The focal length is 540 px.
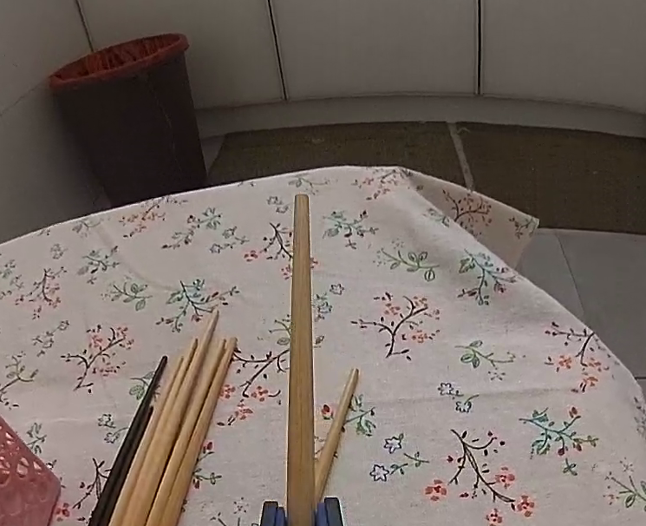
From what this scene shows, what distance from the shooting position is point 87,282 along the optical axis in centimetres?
39.4

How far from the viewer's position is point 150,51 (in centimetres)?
98.1

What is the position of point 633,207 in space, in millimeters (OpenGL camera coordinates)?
(561, 132, -861)

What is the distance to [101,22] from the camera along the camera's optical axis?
1002 millimetres

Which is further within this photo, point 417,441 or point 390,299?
point 390,299

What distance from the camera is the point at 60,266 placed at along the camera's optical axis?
0.419 metres

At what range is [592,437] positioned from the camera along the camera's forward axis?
24.8 cm

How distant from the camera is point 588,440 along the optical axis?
0.246m

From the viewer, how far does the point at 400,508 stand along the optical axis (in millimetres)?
232

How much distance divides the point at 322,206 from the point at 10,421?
0.278 metres

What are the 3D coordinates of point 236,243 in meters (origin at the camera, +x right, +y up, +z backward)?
(-0.064, 0.016, -0.399)

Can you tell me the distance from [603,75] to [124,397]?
3.616ft

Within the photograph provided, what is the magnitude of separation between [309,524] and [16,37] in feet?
3.268

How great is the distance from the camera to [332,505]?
4.16 inches

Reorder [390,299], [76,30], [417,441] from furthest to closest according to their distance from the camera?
[76,30] > [390,299] > [417,441]

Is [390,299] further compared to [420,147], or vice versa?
[420,147]

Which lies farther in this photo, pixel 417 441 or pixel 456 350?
pixel 456 350

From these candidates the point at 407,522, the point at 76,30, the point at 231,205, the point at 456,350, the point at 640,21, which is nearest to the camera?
the point at 407,522

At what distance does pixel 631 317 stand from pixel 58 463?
2.315 ft

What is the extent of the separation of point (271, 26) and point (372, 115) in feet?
0.945

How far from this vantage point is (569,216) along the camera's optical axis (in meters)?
0.847

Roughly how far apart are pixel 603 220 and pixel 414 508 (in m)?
0.769

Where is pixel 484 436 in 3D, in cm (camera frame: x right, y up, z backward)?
(8.5, -8.7, -25.8)
